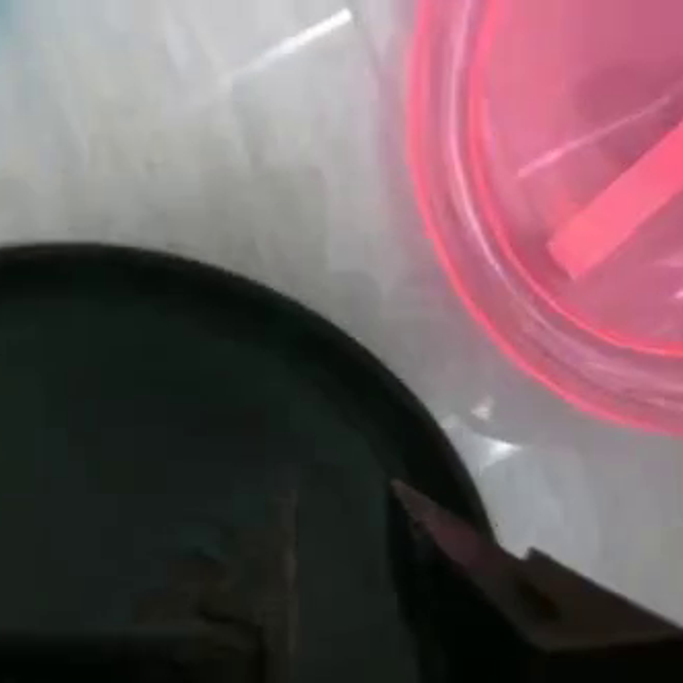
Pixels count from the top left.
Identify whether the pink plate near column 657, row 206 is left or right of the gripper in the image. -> right
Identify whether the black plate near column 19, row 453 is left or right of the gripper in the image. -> left
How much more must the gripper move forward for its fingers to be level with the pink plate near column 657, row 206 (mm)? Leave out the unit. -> 67
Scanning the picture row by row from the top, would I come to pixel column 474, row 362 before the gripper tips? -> yes
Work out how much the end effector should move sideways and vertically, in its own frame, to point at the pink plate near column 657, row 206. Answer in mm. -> right by 81; up by 37
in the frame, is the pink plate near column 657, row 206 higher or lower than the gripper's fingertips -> higher
